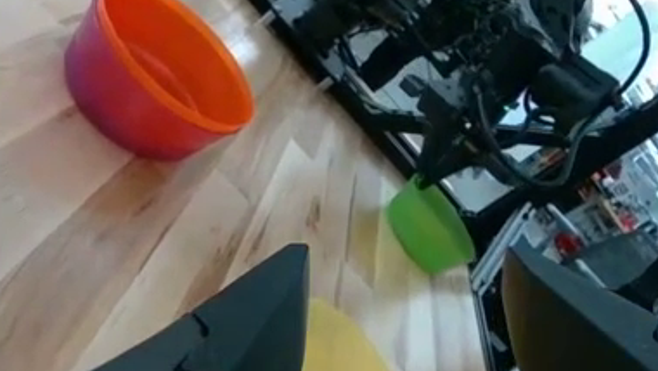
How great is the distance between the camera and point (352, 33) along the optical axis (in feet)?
2.42

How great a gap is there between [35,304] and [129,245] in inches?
2.63

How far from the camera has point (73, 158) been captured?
306 mm

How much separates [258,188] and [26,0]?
0.20 metres

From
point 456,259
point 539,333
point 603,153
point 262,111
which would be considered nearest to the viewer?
point 539,333

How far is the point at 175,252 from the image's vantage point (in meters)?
0.33

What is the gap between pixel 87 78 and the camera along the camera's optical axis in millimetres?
324

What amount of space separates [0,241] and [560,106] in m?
0.51

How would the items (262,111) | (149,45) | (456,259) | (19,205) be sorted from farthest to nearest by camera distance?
(456,259) → (262,111) → (149,45) → (19,205)

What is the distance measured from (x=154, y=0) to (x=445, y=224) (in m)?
0.41

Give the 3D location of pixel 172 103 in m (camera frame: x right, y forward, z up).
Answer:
(-0.088, 0.321, 0.046)

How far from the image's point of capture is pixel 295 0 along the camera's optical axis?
0.74 m

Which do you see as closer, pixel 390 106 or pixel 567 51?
pixel 567 51

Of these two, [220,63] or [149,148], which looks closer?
[149,148]

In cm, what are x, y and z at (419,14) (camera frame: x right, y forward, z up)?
(11.5, 69.7, 21.5)

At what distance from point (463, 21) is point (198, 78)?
382 mm

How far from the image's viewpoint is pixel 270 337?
0.251 feet

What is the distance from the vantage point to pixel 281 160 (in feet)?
1.67

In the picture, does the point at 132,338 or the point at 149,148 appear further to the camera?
the point at 149,148

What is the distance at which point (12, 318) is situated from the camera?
0.23 meters

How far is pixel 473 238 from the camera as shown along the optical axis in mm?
813

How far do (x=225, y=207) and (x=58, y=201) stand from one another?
12.8cm

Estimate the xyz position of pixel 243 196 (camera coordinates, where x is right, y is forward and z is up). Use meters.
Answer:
(-0.063, 0.421, -0.008)
